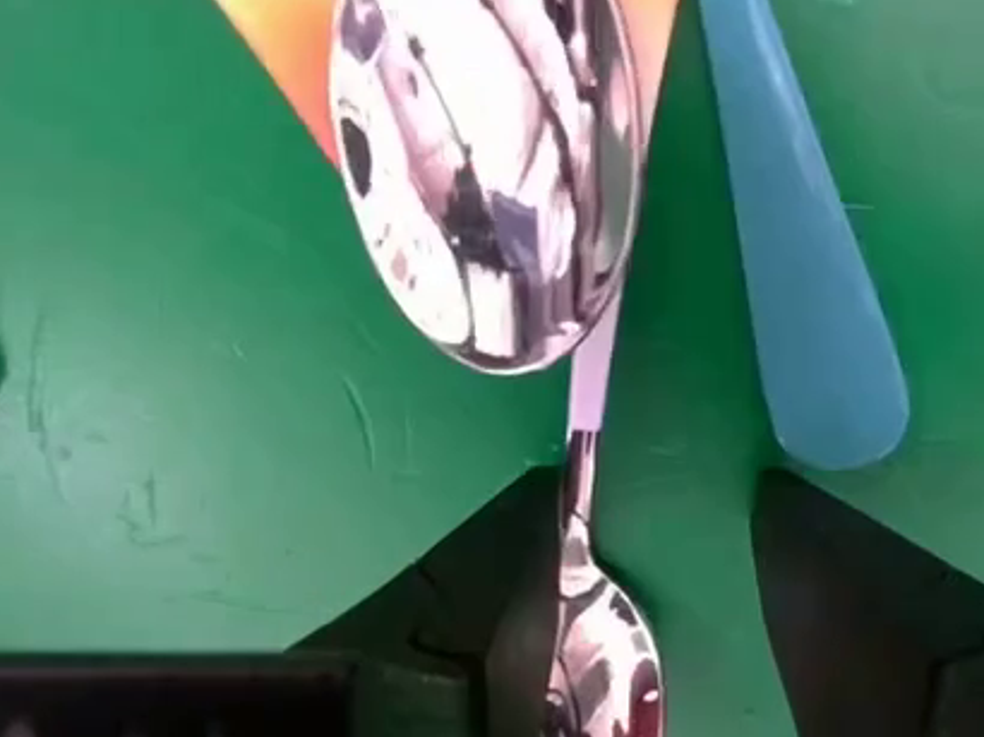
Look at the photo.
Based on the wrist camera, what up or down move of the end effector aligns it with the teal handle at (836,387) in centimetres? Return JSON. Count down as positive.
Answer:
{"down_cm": -1.7}
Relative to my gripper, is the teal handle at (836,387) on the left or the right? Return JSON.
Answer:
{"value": "right"}
